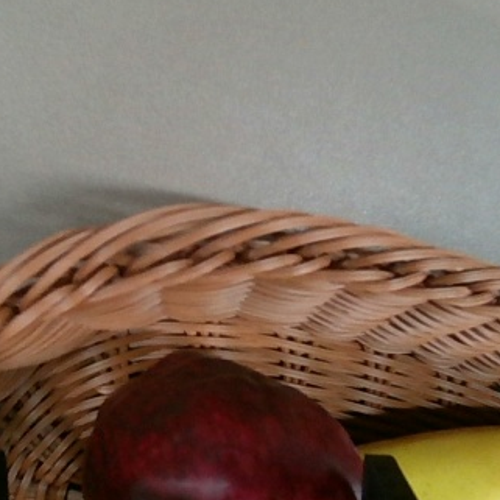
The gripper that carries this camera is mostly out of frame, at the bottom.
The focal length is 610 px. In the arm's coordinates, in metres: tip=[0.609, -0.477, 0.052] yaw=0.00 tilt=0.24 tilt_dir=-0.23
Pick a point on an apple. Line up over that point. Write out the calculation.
Apple: at (221, 486)
Spot straight below the gripper: (183, 488)
Error right in the image ≈ 0.004 m
Error up in the image ≈ 0.015 m
Image right, in the arm's axes = (cos(yaw), sin(yaw)) = (cos(0.00), sin(0.00)) = (1.000, 0.000)
Image up, in the arm's axes = (-sin(yaw), cos(yaw)) = (0.000, 1.000)
Move = error right × image right + error up × image up = 0.004 × (1.000, 0.000) + 0.015 × (0.000, 1.000) = (0.004, 0.015) m
Goal = tip + move = (0.609, -0.477) + (0.004, 0.015) = (0.613, -0.462) m
Length of the move = √(0.004² + 0.015²) = 0.016 m
Lined up before the move (within 0.02 m)? 0.016 < 0.02, so yes
